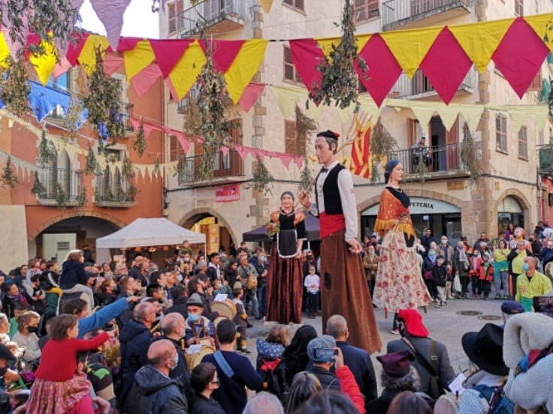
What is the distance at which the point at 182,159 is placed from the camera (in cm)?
1654

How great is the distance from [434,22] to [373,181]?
271 inches

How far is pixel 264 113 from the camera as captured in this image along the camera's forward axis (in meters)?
19.7

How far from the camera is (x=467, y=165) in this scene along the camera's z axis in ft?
49.1

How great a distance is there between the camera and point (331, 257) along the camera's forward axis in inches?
196

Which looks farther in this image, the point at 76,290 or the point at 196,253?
the point at 196,253

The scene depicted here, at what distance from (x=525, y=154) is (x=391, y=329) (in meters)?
16.2

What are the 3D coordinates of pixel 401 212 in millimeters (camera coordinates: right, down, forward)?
(1624, 73, 6472)

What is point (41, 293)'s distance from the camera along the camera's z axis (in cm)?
889

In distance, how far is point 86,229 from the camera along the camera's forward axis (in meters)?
21.8

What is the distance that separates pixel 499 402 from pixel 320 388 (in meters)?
0.88

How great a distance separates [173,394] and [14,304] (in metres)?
6.49

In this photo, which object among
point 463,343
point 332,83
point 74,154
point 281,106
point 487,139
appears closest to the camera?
point 463,343

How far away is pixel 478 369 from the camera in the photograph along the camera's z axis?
2670mm

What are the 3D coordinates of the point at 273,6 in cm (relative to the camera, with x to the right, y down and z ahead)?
(-10, -786, 1963)

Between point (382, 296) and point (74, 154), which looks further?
point (74, 154)

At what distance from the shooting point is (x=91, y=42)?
6.81m

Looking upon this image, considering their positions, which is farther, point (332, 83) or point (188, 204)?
point (188, 204)

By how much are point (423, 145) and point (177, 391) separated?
16817mm

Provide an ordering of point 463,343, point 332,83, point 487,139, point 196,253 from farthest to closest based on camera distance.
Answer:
point 196,253, point 487,139, point 332,83, point 463,343

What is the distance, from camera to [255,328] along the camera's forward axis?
935 cm

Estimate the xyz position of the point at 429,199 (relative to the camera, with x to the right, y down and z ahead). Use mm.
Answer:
(5925, -277, 19292)

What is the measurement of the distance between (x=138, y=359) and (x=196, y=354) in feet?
1.81
